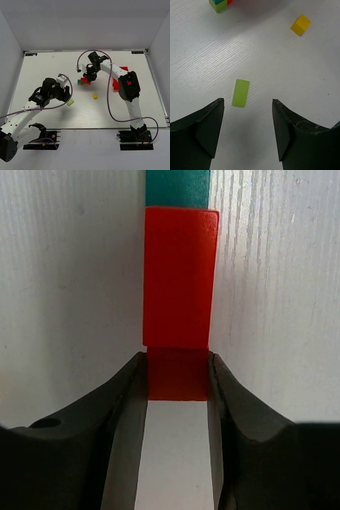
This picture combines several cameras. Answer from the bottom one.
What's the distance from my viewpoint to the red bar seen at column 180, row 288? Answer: roughly 12.3 cm
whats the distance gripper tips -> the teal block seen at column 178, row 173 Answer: roughly 7.6 cm
